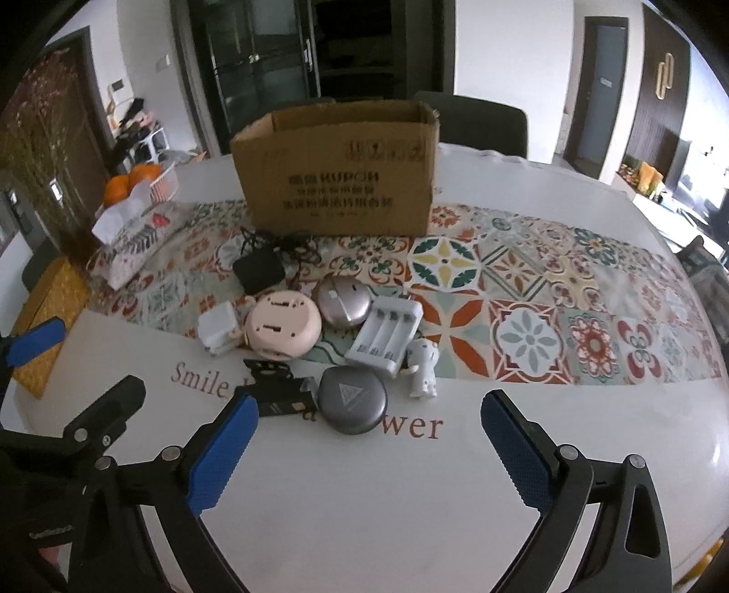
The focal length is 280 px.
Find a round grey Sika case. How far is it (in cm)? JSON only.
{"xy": [353, 396], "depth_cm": 20.4}
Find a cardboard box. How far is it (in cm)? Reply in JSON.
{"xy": [330, 167], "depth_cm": 26.7}
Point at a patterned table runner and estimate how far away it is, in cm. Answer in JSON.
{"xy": [525, 299], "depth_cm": 28.3}
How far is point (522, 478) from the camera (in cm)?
7.0
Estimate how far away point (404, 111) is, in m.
0.319
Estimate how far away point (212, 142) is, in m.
1.415
